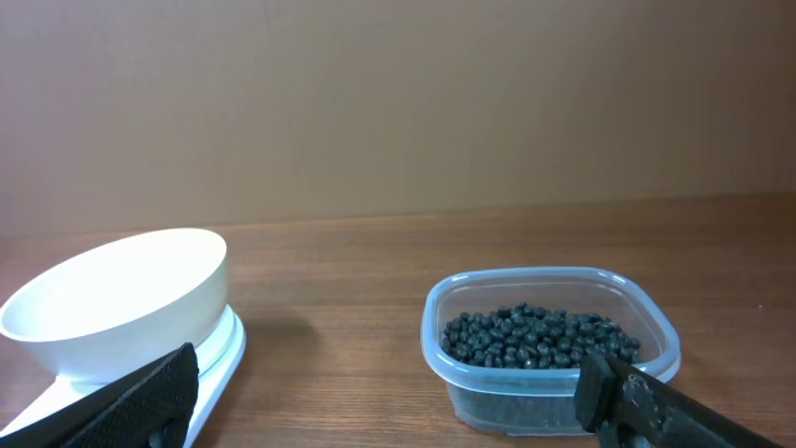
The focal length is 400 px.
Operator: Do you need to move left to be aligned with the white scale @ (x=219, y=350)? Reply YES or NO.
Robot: YES.
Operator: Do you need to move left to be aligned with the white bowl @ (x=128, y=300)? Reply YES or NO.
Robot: YES.
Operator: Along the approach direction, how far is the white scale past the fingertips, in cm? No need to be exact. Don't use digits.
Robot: Twenty centimetres.
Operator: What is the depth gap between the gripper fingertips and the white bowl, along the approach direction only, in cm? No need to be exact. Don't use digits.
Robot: Twenty-six centimetres.
